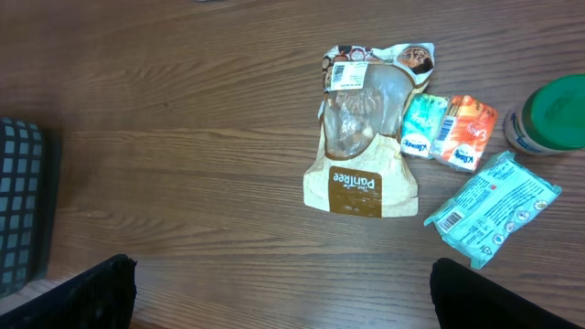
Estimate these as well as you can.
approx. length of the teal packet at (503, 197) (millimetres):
114
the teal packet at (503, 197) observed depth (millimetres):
320
